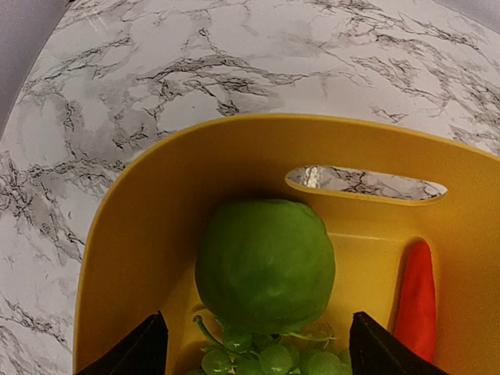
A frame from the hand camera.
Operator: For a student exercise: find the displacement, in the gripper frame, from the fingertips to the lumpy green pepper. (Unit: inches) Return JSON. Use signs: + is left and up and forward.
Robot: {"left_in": -0.2, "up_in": 0.6, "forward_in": 0.9}
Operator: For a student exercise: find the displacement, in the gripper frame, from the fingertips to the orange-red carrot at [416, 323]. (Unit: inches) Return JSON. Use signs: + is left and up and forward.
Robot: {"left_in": -4.3, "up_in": -2.1, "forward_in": 1.2}
